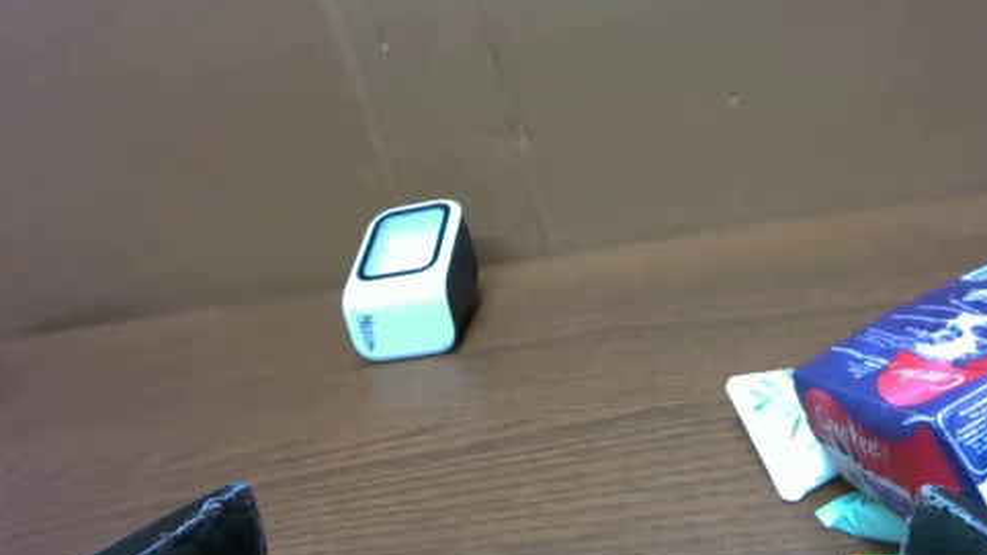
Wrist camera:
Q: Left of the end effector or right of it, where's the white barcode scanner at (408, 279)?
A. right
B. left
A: B
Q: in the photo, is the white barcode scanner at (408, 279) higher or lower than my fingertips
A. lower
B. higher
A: B
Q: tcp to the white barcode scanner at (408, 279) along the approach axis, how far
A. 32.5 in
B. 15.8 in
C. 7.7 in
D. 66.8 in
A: B
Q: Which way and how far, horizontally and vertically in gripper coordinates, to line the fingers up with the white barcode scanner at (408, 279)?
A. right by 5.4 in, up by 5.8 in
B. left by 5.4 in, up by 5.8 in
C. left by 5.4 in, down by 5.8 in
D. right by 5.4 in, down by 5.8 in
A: C
